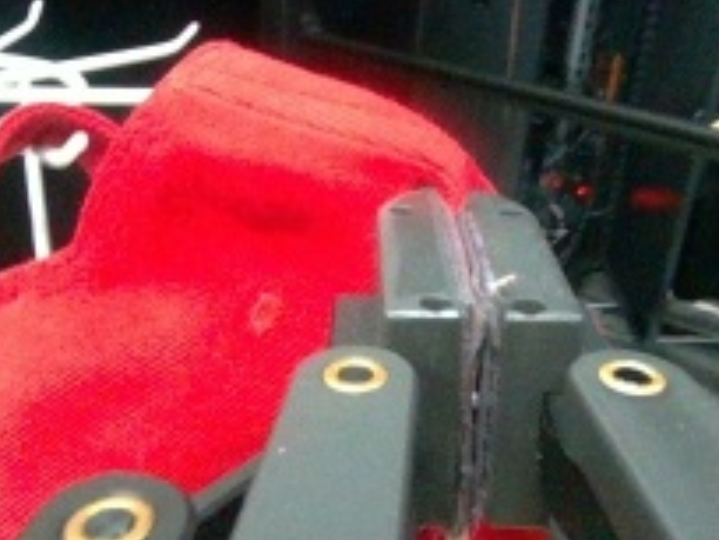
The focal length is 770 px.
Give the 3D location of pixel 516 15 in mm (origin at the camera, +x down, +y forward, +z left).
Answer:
(-509, 1499, -314)

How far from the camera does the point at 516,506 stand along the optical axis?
85mm

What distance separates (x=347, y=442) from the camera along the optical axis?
65 millimetres

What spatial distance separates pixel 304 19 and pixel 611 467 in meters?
1.55

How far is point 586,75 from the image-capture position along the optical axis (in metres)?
2.08

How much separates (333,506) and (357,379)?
0.066 feet

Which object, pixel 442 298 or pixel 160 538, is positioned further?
pixel 442 298

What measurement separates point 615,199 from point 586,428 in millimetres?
2113

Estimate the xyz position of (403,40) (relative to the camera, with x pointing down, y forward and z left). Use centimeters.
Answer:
(-48.2, 158.0, -9.2)

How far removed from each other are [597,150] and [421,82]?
83.9cm

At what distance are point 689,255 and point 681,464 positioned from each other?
7.369 feet

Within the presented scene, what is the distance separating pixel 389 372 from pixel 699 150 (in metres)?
1.13

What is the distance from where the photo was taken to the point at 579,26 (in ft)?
6.55

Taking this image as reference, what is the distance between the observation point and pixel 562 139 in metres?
2.02

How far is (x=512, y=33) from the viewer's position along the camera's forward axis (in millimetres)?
1514

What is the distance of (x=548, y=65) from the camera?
79.17 inches

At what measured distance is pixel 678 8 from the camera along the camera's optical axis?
5.515 feet

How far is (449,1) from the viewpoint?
5.233 feet

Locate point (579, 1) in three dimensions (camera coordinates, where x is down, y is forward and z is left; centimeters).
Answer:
(-70.6, 196.4, -58.0)
